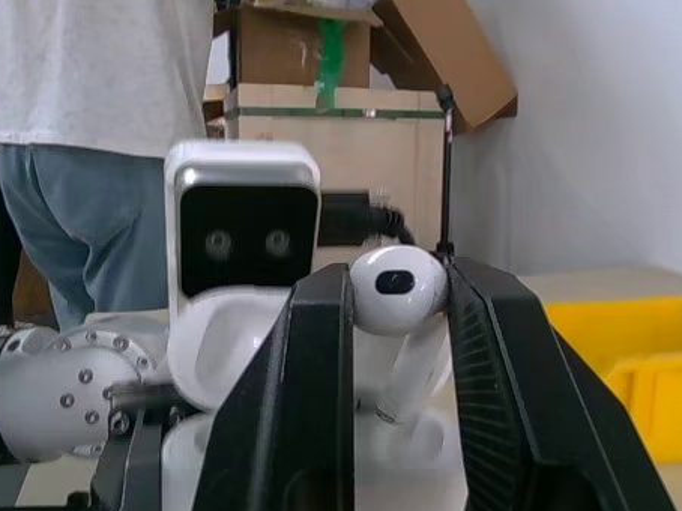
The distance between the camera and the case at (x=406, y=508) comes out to 0.10 metres.
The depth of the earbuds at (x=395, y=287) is 0.09 metres.
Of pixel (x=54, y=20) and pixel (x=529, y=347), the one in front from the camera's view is pixel (x=529, y=347).
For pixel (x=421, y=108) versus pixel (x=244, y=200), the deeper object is pixel (x=421, y=108).
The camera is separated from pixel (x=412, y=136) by 1.07 metres.
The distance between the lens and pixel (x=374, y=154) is 1.06 metres.
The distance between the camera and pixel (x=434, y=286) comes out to 0.09 metres.
